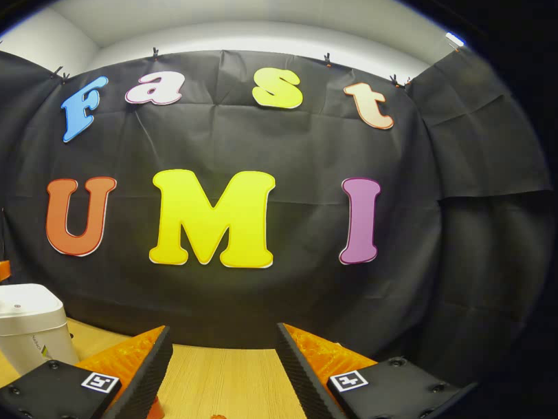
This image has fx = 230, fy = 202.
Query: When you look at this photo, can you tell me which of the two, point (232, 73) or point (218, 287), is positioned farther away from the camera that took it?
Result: point (232, 73)
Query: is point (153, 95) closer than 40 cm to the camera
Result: no
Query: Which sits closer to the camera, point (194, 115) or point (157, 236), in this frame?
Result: point (157, 236)
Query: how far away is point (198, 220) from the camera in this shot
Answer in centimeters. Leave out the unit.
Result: 60.8
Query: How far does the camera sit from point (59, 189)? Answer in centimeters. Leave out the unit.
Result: 49.3
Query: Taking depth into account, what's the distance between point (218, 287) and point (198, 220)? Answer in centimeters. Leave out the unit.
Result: 23.7
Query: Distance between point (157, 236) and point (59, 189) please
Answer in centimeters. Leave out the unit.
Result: 47.2
